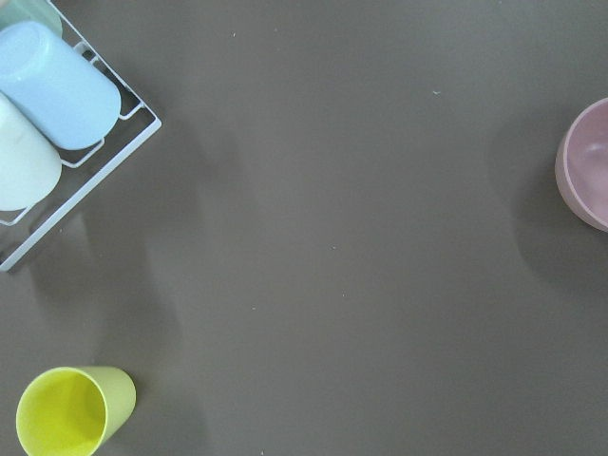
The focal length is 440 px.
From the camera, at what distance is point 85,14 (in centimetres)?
50.7

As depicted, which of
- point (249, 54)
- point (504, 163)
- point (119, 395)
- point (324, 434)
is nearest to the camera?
point (119, 395)

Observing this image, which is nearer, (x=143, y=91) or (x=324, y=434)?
(x=324, y=434)

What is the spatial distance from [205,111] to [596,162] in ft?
1.359

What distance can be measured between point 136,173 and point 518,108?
41.5cm

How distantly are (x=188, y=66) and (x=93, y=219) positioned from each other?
19.8 cm

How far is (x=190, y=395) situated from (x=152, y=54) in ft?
1.214

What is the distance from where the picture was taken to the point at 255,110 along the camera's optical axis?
480 millimetres

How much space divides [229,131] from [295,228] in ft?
0.424

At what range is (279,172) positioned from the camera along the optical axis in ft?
1.534

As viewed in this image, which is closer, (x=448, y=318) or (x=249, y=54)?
(x=448, y=318)

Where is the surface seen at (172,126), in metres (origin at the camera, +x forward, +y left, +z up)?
(0.481, 0.143, 0.112)

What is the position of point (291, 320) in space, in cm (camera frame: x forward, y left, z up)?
(44.1, 1.3, -9.1)

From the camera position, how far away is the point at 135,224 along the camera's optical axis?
0.464 meters

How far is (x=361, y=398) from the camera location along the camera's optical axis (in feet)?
1.397

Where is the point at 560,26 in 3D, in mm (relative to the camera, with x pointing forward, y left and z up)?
(484, -283, 225)

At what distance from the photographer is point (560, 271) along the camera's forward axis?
441mm

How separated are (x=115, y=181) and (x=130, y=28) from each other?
18.1cm

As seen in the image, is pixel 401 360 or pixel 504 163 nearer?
pixel 401 360

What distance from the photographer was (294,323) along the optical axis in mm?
440

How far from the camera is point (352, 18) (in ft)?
1.620

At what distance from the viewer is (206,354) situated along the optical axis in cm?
43.8

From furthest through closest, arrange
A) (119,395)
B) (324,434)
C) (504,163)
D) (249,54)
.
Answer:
(249,54) → (504,163) → (324,434) → (119,395)
